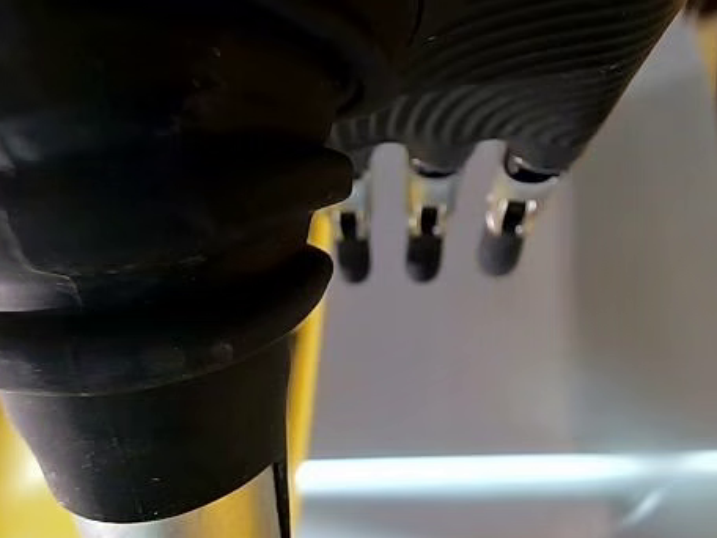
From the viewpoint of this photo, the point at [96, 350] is 6 centimeters away.
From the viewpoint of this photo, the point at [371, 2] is 7 centimeters away.
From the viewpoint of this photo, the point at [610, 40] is 9 centimeters away.
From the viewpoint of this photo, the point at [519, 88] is 10 centimeters away.
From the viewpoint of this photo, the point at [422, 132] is 12 centimeters away.
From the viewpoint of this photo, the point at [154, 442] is 7 centimeters away.
